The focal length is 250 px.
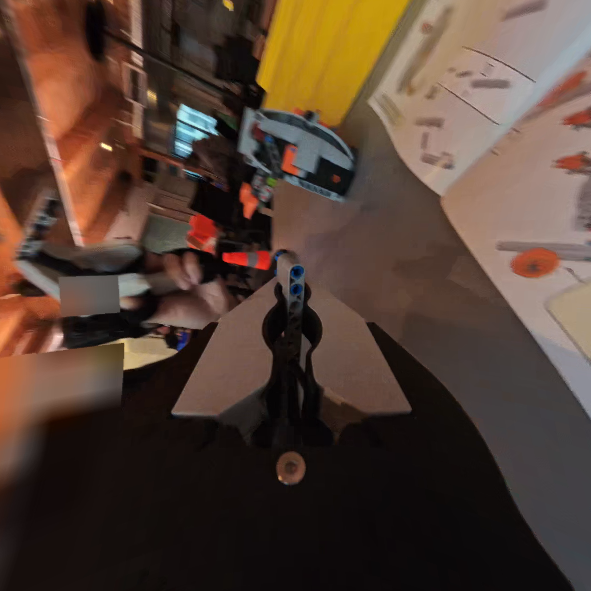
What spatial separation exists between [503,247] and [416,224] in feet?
0.225

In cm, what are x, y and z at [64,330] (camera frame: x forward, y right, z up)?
(28.2, -26.2, -4.0)

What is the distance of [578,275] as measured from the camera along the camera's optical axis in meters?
0.093

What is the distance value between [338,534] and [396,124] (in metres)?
0.252

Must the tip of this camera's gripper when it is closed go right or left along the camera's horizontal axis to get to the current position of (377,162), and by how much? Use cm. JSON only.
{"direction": "right", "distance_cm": 8.0}

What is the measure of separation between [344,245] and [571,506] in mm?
219

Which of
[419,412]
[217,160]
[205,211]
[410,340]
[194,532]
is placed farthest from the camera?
[217,160]

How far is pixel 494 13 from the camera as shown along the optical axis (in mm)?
132

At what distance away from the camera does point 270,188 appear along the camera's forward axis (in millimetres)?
247

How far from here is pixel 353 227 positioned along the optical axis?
25.2cm

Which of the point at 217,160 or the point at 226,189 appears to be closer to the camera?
the point at 217,160

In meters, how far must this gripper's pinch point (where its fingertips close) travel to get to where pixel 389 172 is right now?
0.140

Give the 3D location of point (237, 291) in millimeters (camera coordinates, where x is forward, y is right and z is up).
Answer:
(2991, -696, 46)

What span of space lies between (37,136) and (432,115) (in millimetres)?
3712

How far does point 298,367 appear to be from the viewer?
0.122 m

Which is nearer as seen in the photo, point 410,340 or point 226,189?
point 410,340

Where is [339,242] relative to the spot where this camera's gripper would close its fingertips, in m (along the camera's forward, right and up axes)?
(0.116, 0.050, 0.044)

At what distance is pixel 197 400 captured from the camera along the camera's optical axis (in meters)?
0.067

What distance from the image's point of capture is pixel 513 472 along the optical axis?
0.104 metres

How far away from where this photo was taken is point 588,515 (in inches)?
3.31

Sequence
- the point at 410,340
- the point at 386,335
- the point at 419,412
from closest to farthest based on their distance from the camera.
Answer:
1. the point at 419,412
2. the point at 386,335
3. the point at 410,340

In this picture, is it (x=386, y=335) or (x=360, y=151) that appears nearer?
(x=386, y=335)

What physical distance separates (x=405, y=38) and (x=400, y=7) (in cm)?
3.6

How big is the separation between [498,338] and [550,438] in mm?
41

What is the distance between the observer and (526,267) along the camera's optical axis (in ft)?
0.351

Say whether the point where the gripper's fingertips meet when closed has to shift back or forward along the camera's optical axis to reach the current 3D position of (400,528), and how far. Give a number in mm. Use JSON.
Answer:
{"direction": "back", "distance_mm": 111}

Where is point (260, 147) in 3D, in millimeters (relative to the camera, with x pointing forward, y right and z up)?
(234, -33, 139)
